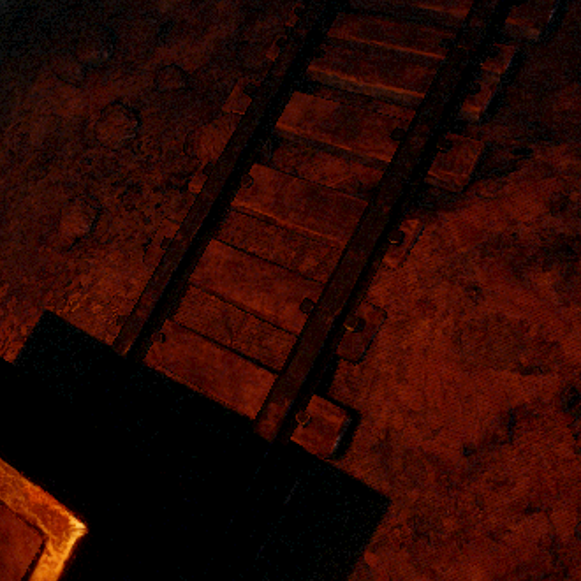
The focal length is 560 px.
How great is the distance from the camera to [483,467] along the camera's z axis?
220 cm

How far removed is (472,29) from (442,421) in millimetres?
1621

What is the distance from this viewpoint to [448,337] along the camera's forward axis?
7.32ft

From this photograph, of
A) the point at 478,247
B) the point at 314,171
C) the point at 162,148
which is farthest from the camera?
the point at 162,148

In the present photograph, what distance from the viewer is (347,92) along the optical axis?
113 inches

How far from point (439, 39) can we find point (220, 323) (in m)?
1.58

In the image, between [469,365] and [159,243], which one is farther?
[159,243]

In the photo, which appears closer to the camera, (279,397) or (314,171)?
(279,397)

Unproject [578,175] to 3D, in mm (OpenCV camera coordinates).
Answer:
(1106, -455, 2442)

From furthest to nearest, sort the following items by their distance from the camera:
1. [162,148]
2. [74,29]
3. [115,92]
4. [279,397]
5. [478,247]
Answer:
1. [74,29]
2. [115,92]
3. [162,148]
4. [478,247]
5. [279,397]

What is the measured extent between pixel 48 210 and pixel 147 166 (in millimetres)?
596

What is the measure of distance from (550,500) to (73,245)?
2274mm

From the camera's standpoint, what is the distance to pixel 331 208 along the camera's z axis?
247 cm

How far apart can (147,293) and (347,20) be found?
5.28 ft

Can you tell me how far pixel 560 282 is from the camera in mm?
2252

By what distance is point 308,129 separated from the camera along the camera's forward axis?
2610 mm

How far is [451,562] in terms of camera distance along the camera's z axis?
2134 millimetres

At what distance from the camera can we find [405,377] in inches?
89.3

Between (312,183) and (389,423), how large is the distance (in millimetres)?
1054

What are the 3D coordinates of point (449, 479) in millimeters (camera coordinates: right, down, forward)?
(568, 703, 2204)

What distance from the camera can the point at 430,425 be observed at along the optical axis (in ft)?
7.29

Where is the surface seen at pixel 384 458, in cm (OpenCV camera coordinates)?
(35, 65, 227)
